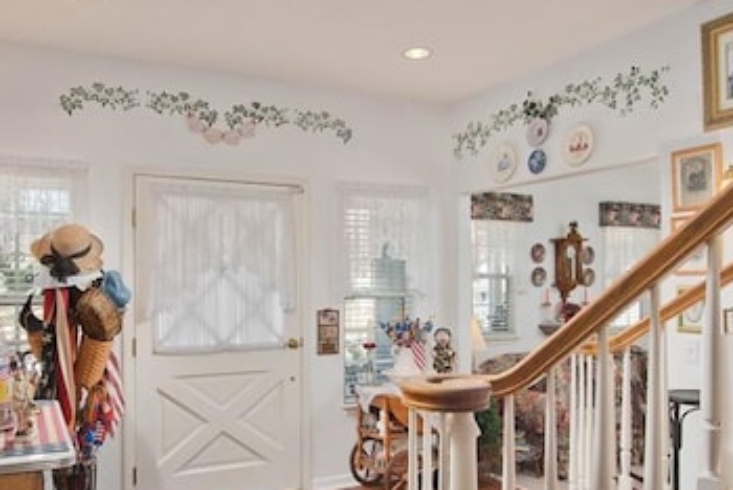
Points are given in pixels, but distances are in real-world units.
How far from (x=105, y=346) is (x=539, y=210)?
14.1 feet

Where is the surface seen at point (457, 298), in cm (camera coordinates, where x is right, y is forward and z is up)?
(66, 471, -40)

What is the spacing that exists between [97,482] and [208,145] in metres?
2.13

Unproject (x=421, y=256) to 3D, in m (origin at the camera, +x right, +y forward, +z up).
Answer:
(0.40, 4.73, -0.10)

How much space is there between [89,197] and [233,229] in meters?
0.88

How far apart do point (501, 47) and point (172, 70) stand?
1954 millimetres

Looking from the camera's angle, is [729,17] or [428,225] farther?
[428,225]

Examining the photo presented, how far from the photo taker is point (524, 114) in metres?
4.17

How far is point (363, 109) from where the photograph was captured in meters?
4.53

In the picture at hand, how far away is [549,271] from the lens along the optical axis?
239 inches

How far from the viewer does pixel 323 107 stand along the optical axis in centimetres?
436

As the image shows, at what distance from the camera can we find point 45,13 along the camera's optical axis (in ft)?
10.1

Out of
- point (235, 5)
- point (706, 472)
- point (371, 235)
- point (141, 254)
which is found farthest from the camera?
point (371, 235)

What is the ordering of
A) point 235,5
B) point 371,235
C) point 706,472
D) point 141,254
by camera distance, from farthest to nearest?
point 371,235, point 141,254, point 235,5, point 706,472

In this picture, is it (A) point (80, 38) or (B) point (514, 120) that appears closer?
(A) point (80, 38)

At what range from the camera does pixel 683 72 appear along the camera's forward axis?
10.7 ft

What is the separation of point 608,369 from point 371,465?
3138 mm

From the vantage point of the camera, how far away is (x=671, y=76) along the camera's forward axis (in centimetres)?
333

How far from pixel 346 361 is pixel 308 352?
1.05 ft

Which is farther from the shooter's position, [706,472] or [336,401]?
[336,401]

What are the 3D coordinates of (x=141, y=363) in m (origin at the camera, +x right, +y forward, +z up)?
(-1.37, 3.71, -0.72)

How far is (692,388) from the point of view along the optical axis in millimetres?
3047

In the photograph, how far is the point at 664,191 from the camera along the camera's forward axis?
10.8 ft
